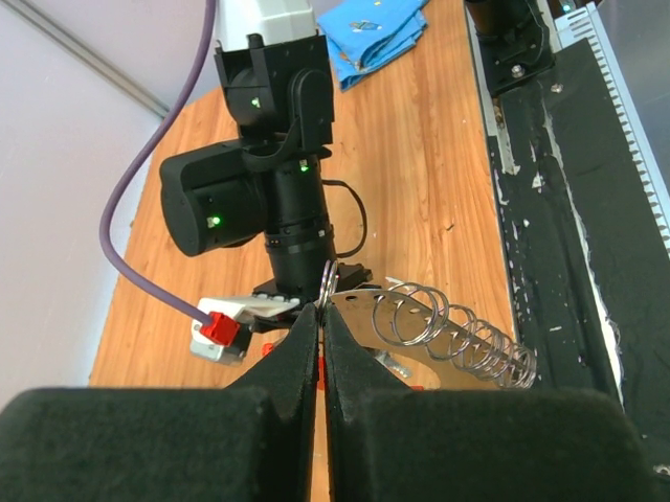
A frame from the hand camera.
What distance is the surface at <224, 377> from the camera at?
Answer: About 57.3 centimetres.
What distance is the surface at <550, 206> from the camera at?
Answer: About 41.9 centimetres.
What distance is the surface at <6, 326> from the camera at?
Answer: About 70.3 centimetres.
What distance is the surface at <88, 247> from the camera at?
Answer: About 85.2 centimetres.
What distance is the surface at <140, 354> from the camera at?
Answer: About 70.5 centimetres.
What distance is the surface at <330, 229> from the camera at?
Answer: About 37.2 centimetres.
